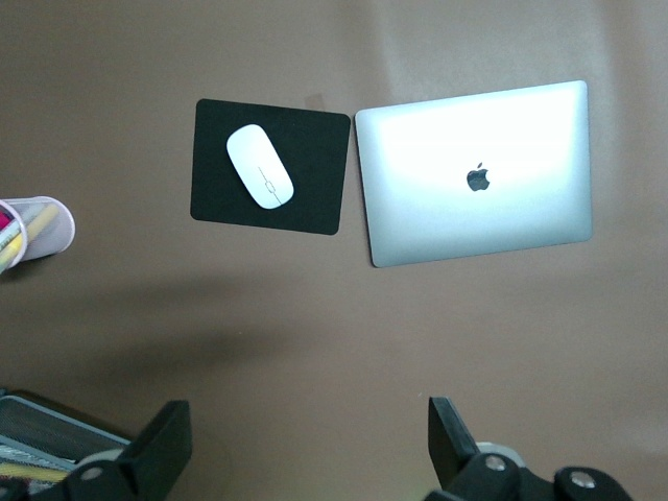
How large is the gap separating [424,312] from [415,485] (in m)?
0.278

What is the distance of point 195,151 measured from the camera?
54.1 centimetres

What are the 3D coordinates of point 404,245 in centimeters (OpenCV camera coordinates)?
(9.2, -1.3, 55.4)

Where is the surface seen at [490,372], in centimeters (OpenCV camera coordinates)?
(22.3, 17.1, 58.7)

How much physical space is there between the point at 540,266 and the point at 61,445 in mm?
714

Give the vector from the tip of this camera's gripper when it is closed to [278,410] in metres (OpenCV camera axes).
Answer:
(-0.078, 0.170, 0.438)

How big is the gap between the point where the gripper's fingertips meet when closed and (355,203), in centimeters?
40.9

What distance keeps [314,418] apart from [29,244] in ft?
1.456

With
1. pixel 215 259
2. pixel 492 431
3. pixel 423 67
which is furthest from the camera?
pixel 492 431

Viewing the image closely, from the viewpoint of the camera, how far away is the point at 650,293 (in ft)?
1.851

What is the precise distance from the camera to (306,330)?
22.87 inches

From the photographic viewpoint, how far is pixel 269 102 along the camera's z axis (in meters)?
0.530

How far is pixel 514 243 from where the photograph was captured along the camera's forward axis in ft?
1.808

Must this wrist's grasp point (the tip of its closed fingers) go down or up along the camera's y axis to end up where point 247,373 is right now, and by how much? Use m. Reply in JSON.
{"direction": "down", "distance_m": 0.111}

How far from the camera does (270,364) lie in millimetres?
590

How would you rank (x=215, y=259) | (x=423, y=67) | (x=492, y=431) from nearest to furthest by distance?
(x=423, y=67)
(x=215, y=259)
(x=492, y=431)

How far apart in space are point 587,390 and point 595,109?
0.397 m

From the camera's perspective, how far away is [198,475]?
2.041 ft

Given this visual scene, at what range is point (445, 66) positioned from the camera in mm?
519

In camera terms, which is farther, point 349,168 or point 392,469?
point 392,469

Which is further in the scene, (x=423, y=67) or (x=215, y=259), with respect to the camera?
(x=215, y=259)

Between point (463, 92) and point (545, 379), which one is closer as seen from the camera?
point (463, 92)

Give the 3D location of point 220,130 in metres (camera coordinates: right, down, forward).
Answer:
(-0.155, -0.165, 0.536)

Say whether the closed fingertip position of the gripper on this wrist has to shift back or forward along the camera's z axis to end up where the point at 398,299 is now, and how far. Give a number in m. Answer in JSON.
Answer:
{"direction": "forward", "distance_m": 0.407}

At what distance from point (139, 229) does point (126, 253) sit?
0.130 feet

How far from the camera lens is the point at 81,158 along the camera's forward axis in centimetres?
54.5

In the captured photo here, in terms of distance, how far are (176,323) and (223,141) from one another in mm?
266
